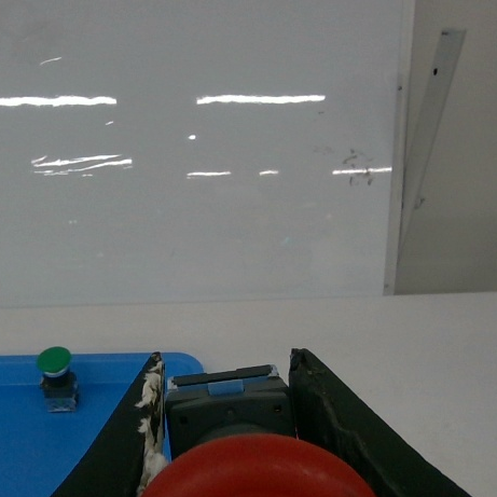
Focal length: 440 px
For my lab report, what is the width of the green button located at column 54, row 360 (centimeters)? 3.6 centimeters
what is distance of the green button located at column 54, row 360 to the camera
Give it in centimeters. 48.4 centimeters
